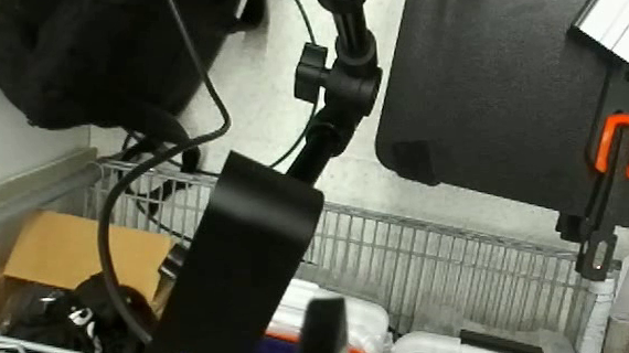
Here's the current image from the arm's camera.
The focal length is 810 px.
Is the black desk located at 482,100 at a shallower depth than the point at 427,287? Write 1 for yes and 0 for no.
1
Along the viewing direction, how far away is the point at 253,332, in centimetres?
26.6 centimeters
In three-dimensional space, how far apart are the black desk located at 482,100 and the point at 256,331, in centimetres?
32.2 centimeters
Find the distance between the point at 217,60 and the camera. Give it in centimetres.
141.2 centimeters
I want to know how far the point at 256,331 is from the camera. Give it in centimetres.
26.6 centimeters
Estimate depth: the point at 406,264. Give it in centimetres.
133.8 centimeters
In this picture, how far from the camera is the point at 607,231, in centimetres?
51.2 centimeters
